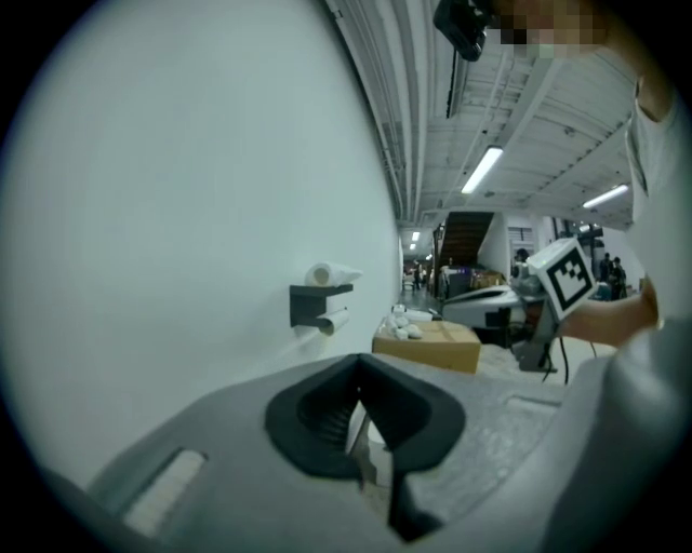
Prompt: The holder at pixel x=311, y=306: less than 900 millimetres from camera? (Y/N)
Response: Y

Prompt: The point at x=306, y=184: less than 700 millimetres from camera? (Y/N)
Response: Y

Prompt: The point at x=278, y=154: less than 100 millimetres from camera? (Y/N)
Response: N

